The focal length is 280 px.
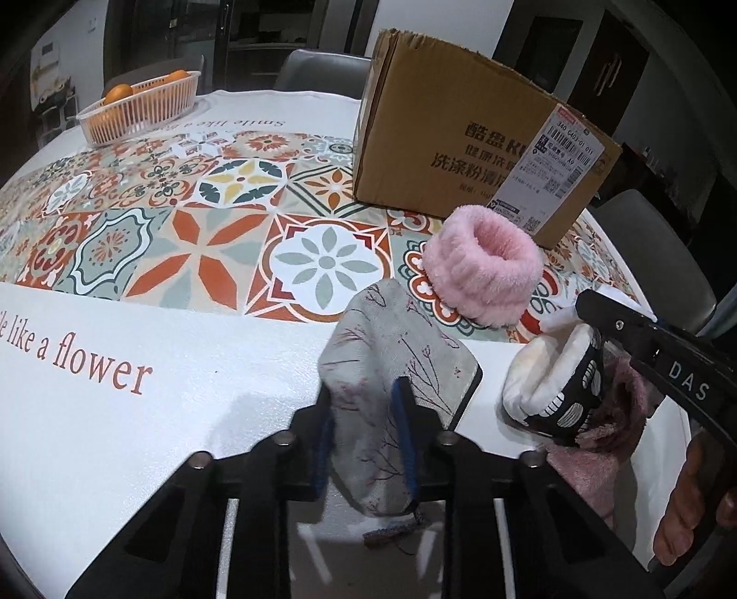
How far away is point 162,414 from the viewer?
0.342 ft

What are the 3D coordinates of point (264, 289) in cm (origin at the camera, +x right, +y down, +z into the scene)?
(-5.9, -1.4, 15.9)

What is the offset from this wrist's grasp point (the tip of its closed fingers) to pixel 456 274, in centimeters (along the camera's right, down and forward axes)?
(5.3, -5.7, 2.6)

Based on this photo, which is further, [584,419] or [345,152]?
[345,152]

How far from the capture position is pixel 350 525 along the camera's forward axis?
9.8 cm

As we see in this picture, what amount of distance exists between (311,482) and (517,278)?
0.464 ft

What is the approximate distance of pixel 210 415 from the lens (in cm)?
11.2

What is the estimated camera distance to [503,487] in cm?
6.3

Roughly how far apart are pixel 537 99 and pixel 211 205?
26.5 cm

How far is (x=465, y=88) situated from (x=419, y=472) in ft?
0.698

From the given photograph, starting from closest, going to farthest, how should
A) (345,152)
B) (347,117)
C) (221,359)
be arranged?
1. (221,359)
2. (345,152)
3. (347,117)

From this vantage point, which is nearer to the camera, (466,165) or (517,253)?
(517,253)

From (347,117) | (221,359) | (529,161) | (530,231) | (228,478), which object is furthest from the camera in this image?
(347,117)

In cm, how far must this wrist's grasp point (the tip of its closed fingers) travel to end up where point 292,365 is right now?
3.7

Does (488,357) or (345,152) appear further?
(345,152)

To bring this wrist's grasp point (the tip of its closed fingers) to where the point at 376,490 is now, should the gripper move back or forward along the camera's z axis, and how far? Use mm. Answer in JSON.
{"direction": "back", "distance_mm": 28}

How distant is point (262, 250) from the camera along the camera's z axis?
175 millimetres

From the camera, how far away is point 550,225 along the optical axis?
0.770ft

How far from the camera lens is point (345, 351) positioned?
111 mm

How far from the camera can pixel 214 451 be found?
103 mm

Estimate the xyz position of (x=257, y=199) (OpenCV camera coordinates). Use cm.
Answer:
(-8.8, -9.4, 20.7)

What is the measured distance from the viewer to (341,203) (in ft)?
0.727

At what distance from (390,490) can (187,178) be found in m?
0.295

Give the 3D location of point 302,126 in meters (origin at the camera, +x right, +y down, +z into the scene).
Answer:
(-0.086, -0.259, 0.324)

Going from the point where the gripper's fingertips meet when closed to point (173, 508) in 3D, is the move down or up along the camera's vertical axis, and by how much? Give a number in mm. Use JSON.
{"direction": "down", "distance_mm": 16}

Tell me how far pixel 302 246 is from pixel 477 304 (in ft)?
0.391

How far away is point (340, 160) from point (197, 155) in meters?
0.165
